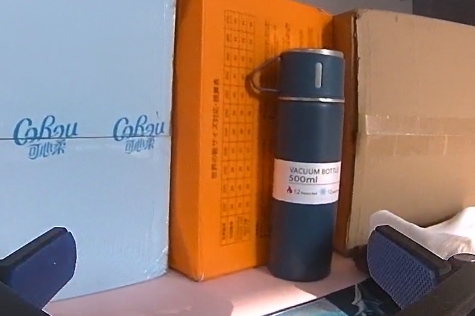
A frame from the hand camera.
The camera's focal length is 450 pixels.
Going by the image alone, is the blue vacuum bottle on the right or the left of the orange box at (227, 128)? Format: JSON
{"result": "right"}
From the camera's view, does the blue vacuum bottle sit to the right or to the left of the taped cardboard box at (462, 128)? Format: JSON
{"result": "left"}
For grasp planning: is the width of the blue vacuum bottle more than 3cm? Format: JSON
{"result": true}
